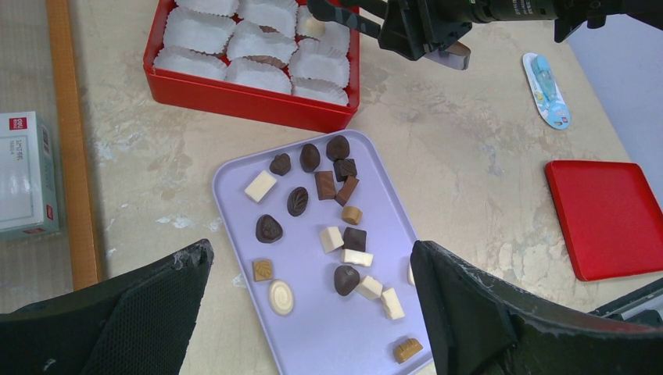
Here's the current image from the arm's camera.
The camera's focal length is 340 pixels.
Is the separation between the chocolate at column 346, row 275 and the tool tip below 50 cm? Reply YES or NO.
YES.

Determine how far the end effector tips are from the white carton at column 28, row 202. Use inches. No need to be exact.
12 in.

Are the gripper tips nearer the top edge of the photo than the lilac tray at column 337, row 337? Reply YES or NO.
YES.

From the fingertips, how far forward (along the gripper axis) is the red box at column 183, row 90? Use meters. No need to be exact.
0.26 m.

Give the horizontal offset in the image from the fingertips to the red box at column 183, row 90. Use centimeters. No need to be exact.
17 cm to the left.

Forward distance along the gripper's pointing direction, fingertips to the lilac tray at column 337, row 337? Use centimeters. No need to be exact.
5 cm.

